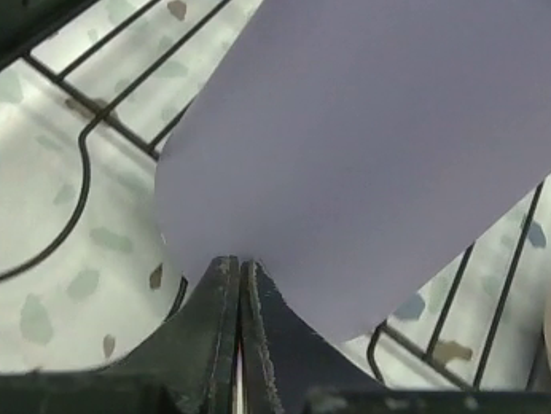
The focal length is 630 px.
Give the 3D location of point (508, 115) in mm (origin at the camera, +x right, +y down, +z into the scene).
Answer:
(41, -16, 112)

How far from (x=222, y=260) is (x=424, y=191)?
0.048 m

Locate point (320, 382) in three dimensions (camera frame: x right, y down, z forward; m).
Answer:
(0.006, 0.022, 0.080)

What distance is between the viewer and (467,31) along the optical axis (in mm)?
104

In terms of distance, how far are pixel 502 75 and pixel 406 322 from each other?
0.136 meters

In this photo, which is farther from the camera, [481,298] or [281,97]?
[481,298]

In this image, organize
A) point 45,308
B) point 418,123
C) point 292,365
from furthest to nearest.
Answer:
1. point 45,308
2. point 418,123
3. point 292,365

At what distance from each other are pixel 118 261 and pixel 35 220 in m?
0.029

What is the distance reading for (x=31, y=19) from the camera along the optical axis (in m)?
0.178

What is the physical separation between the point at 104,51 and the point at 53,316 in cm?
10.4

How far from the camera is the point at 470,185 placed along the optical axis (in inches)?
4.94

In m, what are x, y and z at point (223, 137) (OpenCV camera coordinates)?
(-0.012, -0.016, 0.145)

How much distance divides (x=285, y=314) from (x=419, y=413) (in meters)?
0.075

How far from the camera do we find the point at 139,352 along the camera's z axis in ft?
0.296

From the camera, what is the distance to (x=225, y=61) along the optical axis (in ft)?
0.492

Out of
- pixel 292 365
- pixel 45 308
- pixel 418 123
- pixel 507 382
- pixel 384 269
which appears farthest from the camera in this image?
pixel 507 382

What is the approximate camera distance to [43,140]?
0.672 feet

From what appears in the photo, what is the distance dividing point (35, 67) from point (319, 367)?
0.167m

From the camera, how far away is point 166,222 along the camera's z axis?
169 millimetres

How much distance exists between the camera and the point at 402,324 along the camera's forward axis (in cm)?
22.6

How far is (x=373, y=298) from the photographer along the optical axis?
15.6cm

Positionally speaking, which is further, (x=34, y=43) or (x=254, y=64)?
(x=34, y=43)

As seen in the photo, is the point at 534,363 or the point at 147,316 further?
the point at 534,363
